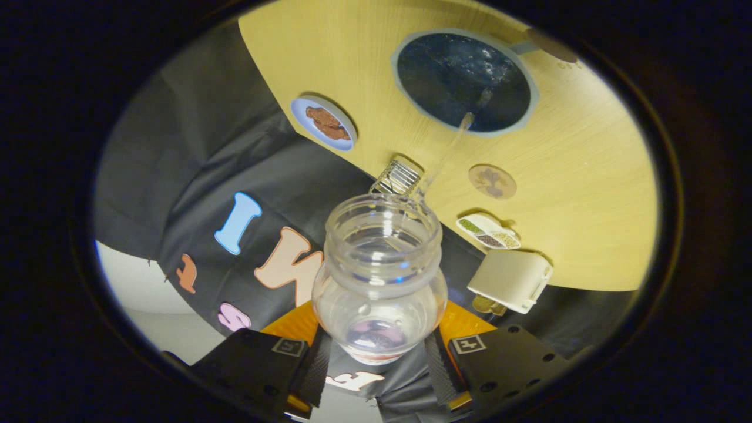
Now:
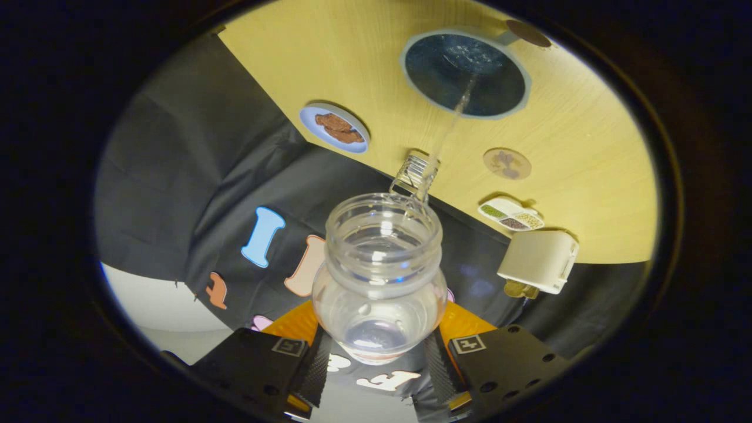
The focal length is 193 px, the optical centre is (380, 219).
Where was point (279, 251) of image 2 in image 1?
[252, 239]
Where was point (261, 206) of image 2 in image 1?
[240, 192]
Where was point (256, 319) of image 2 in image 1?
[223, 307]
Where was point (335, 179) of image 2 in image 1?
[317, 173]
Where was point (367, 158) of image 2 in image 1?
[352, 157]
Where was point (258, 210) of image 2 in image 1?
[237, 195]
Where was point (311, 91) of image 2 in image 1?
[306, 83]
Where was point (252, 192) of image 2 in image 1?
[233, 177]
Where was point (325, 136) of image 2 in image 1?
[313, 129]
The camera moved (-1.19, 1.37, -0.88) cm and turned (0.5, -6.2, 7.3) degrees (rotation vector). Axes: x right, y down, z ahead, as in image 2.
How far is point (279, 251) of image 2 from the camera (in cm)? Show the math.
Match in image 1: (252, 239)
Lens distortion: too large to triangulate
Depth ~ 74.2 cm
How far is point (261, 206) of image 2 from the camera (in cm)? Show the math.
Match in image 1: (240, 192)
Lens distortion: too large to triangulate
Depth ~ 75.2 cm
